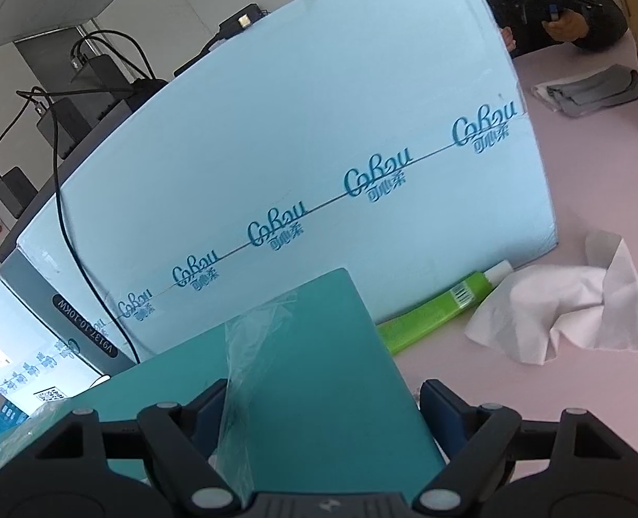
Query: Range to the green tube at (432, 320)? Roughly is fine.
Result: 12 in.
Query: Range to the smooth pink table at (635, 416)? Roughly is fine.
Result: 7 in.
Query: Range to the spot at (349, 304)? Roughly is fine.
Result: 6 in.
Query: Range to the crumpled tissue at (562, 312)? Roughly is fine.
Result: 9 in.
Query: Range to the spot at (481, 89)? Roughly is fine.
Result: 9 in.
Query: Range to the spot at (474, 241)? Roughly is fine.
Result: 12 in.
